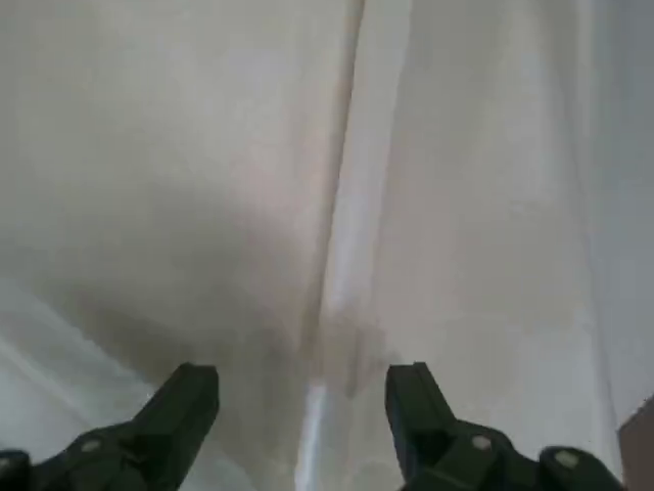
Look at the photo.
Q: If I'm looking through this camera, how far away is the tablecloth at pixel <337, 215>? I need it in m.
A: Roughly 0.169 m
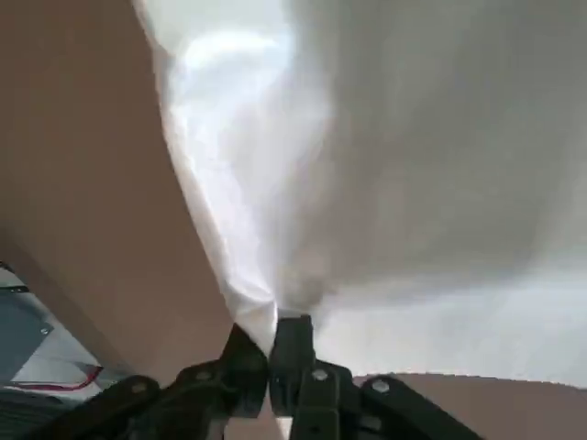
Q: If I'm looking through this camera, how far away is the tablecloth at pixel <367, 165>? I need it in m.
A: Roughly 0.137 m
